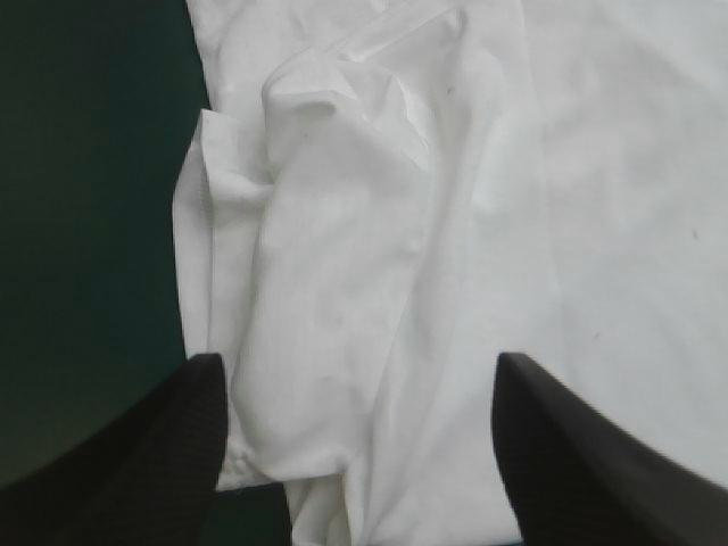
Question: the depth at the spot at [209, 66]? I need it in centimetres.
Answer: 29

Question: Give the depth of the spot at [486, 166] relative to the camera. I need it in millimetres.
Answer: 276

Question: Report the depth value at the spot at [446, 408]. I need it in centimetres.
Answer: 24

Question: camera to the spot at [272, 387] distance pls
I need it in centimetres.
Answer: 23

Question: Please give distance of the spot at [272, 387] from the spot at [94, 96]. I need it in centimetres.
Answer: 17

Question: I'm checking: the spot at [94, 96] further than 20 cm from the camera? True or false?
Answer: True.

